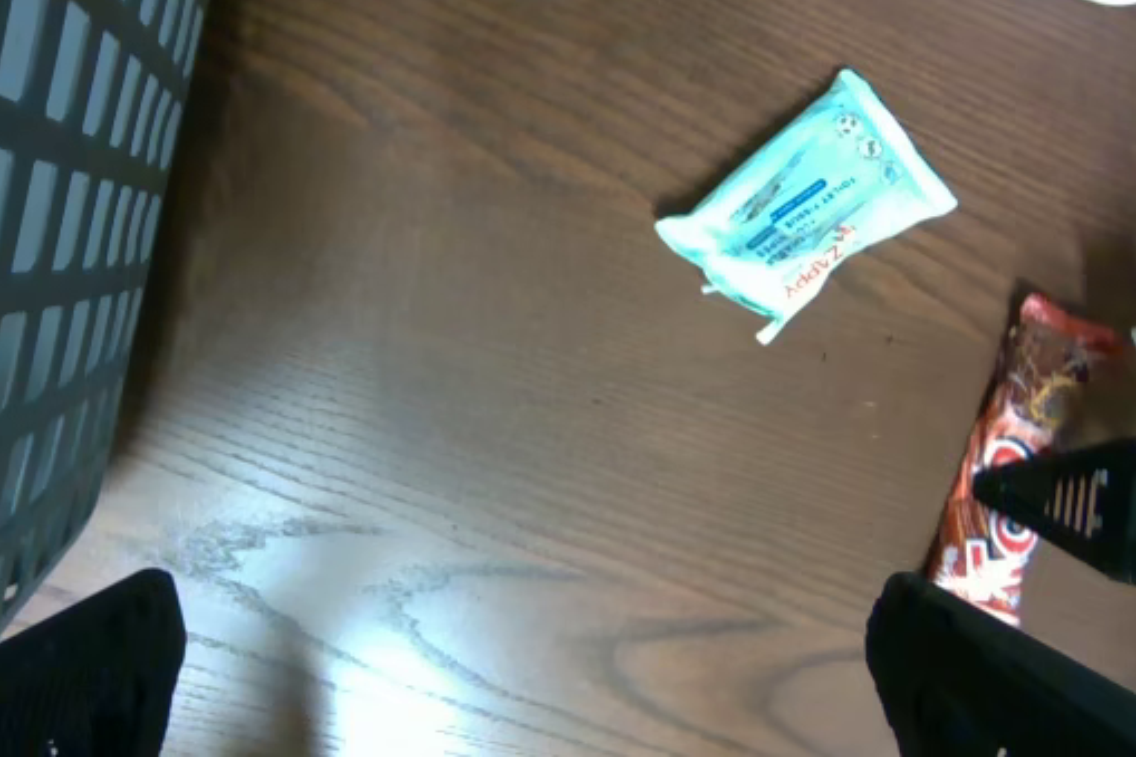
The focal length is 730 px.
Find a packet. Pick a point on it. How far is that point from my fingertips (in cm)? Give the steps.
Where the fingertips would meet: at (512, 613), depth ~ 9.5 cm
Packet: at (835, 186), depth ~ 34.1 cm
Forward = object depth - fingertip depth = 34.1 - 9.5 = 24.6 cm
Right of the fingertips ~ 15.0 cm
Down from the fingertips ~ -11.4 cm
Distance = sqrt(forward**2 + right**2 + down**2) = sqrt(24.6**2 + 15.0**2 + (-11.4)**2) = 31.0 cm
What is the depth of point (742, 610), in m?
0.394
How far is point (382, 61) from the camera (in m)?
0.329
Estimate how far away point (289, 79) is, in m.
0.323
